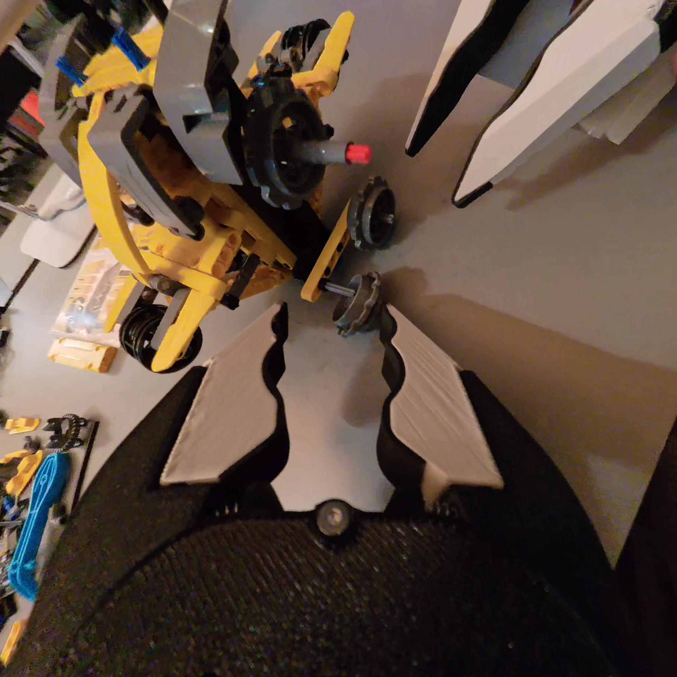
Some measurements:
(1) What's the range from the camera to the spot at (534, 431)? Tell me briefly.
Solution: 12.3 centimetres.
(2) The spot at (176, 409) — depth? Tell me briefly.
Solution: Estimated at 7.8 centimetres.
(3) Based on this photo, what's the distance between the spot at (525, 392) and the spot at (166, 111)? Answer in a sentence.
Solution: It comes to 16.7 centimetres.
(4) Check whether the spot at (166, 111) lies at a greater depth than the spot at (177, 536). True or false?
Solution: True
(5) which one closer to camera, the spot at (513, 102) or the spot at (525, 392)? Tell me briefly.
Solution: the spot at (513, 102)
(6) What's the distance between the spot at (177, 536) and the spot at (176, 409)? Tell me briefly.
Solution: About 3.4 centimetres.
